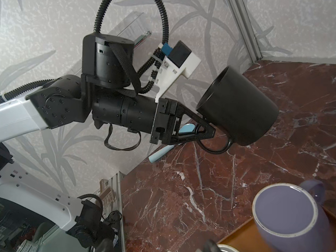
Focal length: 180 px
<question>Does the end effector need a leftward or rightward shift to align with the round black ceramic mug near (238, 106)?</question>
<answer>right</answer>
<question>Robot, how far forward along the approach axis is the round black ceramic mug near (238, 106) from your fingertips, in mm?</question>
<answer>approximately 188 millimetres</answer>
